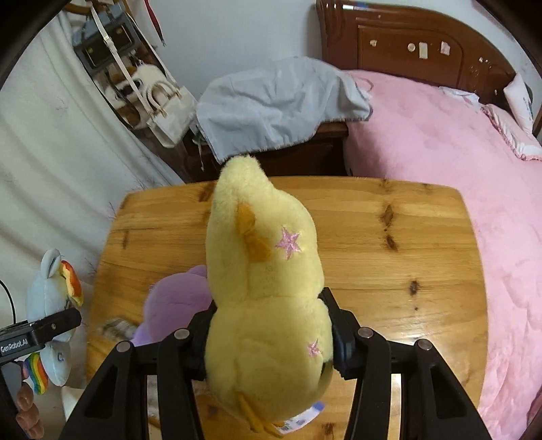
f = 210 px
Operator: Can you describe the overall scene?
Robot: A black gripper is reaching over a wooden table in a bedroom, with a pale yellow plush toy between its jaws and a purple object behind it. Beyond the table are a bed with pink bedding and a dark wooden headboard, and a grey cloth draped over dark furniture. A light curtain hangs on the left, where part of a white plush-like item with rainbow colours is also visible.
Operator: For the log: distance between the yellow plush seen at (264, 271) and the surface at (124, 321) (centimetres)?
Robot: 29.3 cm
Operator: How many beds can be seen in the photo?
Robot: There is one bed.
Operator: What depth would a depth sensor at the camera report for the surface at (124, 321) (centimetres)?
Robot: 23.2 cm
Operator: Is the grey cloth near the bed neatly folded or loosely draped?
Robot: Loosely draped
